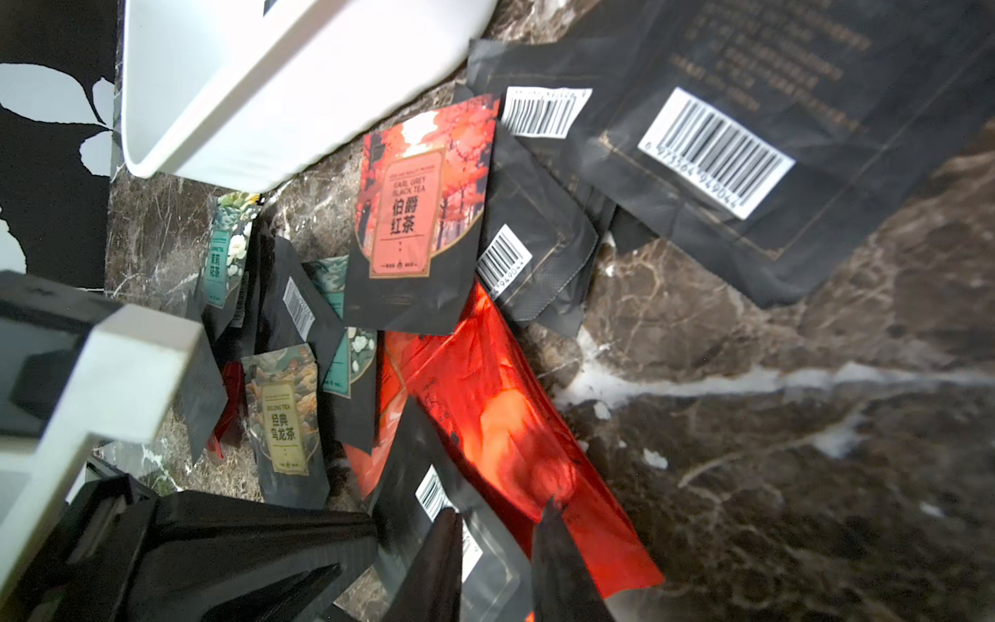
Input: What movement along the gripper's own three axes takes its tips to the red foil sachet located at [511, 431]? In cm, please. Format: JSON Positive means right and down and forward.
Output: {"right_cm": 1, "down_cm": -1, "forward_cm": 2}
